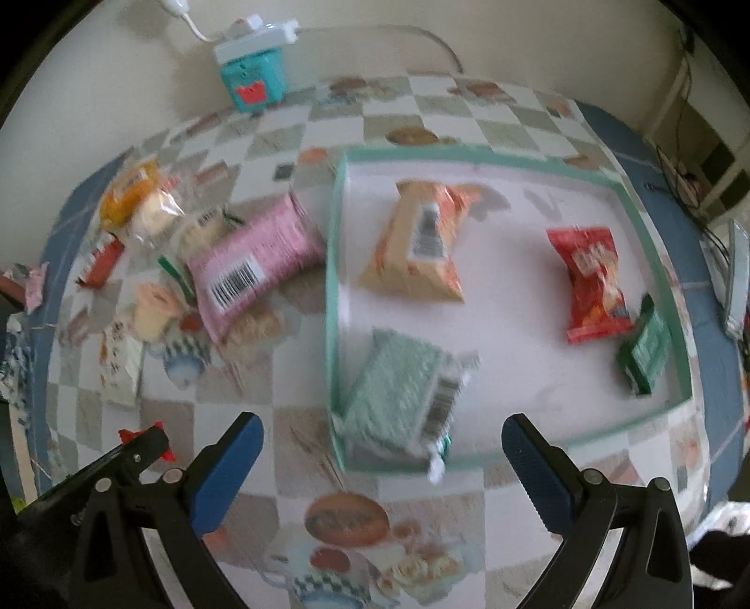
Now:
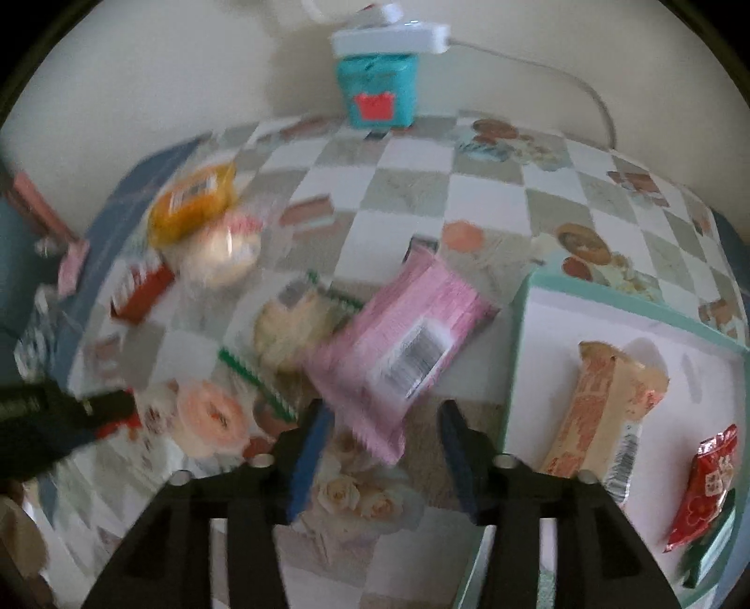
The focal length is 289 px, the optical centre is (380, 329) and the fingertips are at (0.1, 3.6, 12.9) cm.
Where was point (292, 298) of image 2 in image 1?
[204, 219]
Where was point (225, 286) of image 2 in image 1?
[161, 230]
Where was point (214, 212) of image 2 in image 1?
[147, 194]
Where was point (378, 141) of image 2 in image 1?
[259, 117]
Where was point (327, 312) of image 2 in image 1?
[222, 224]
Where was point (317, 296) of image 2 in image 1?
[218, 214]
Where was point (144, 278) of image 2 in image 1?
[103, 250]
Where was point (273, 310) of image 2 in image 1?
[192, 228]
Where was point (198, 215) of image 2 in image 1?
[135, 198]
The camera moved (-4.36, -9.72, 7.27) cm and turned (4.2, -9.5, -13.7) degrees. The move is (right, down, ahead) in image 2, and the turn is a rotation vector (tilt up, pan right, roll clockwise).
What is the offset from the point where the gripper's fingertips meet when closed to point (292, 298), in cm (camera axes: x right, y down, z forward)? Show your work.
Match in image 1: (204, 219)
Lens distortion: too large to triangulate
Depth by eye ≈ 16.3 cm
Right of the camera = (x − centre x) × depth ÷ focal length = (292 − 380) × 16.3 ÷ 289 = -5.0 cm
Down from the camera = (y − centre y) × depth ÷ focal length = (298 − 329) × 16.3 ÷ 289 = -1.7 cm
Offset = (right, down, depth) − fingertips = (-5.0, -1.7, 16.3) − (0.1, 3.6, 12.9) = (-5.1, -5.3, 3.4) cm
Would the fingertips close on that exact spot? no
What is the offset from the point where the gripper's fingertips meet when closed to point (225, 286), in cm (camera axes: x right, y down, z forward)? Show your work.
Match in image 1: (161, 230)
Lens distortion: too large to triangulate
Depth by eye ≈ 18.2 cm
Right of the camera ≈ -10.9 cm
Down from the camera ≈ -3.1 cm
Offset = (right, down, depth) − fingertips = (-10.9, -3.1, 18.2) − (0.1, 3.6, 12.9) = (-11.0, -6.7, 5.3) cm
Would the fingertips close on that exact spot? no
